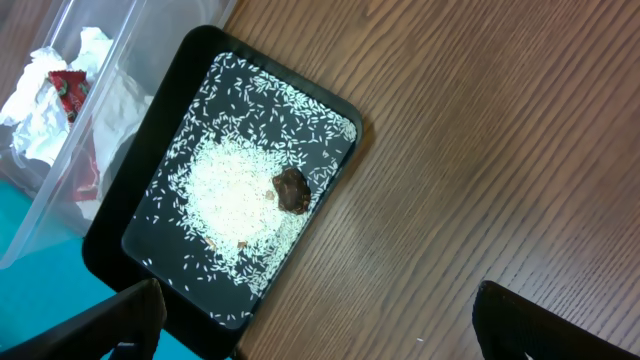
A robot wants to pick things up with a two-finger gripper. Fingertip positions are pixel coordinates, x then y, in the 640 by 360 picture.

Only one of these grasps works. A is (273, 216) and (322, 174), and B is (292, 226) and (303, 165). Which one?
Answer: A

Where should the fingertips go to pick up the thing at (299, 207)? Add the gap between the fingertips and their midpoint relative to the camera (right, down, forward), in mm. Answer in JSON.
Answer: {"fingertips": [[266, 213], [323, 169]], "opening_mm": 73, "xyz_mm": [-22, 13, 316]}

